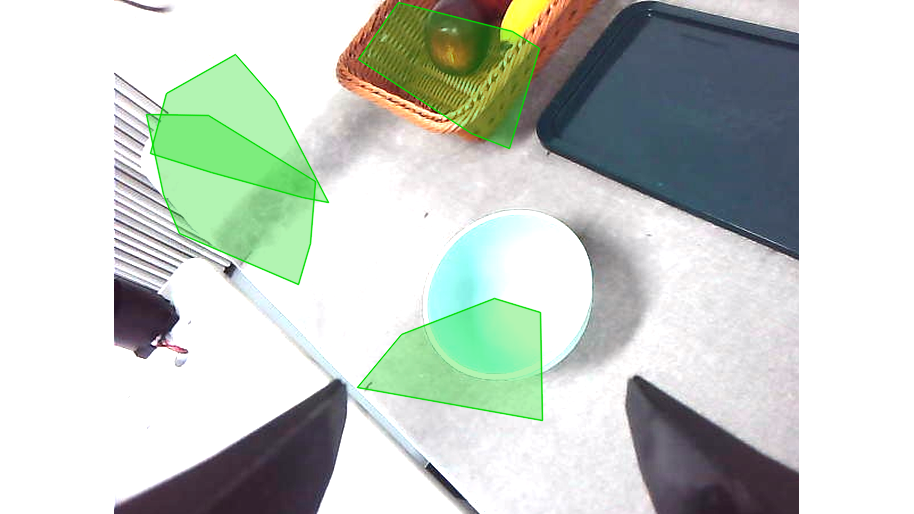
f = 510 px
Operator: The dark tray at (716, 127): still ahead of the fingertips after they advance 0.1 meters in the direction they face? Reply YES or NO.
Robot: YES
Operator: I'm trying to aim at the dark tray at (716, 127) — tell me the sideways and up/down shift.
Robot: 0.17 meters to the right; 0.03 meters up
